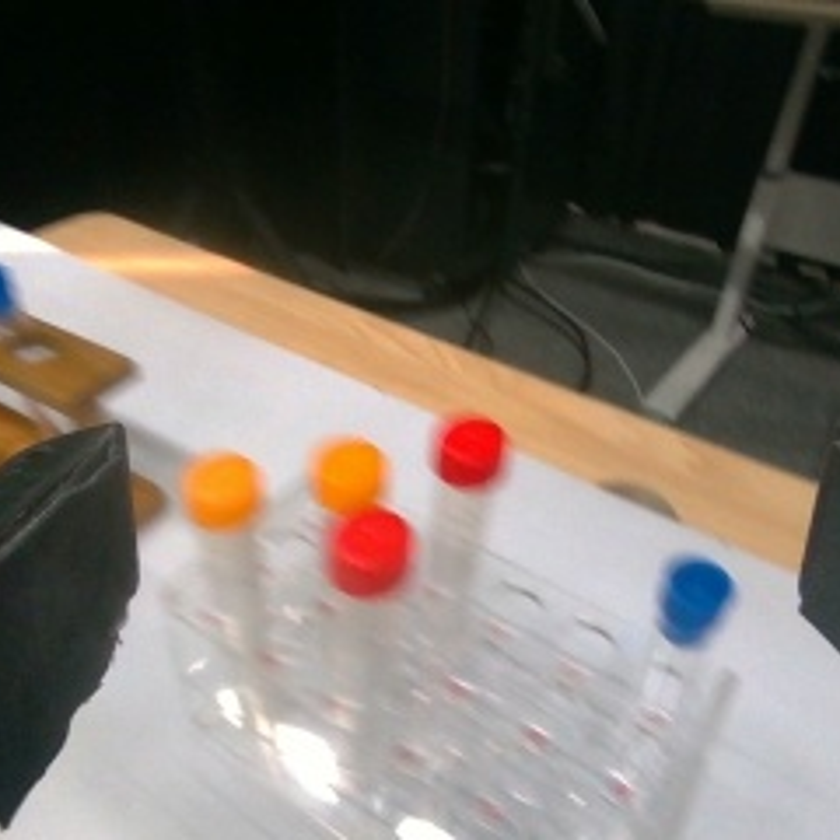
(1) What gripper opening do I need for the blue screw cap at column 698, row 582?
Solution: I'd say 1.3 centimetres.
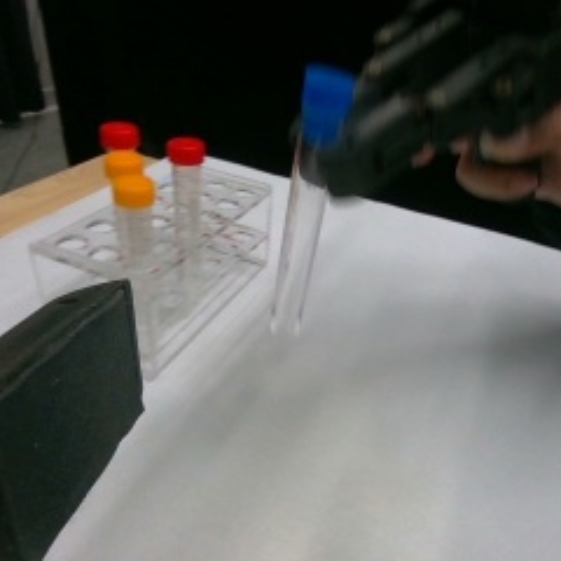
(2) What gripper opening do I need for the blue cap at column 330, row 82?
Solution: I'd say 1.4 centimetres.
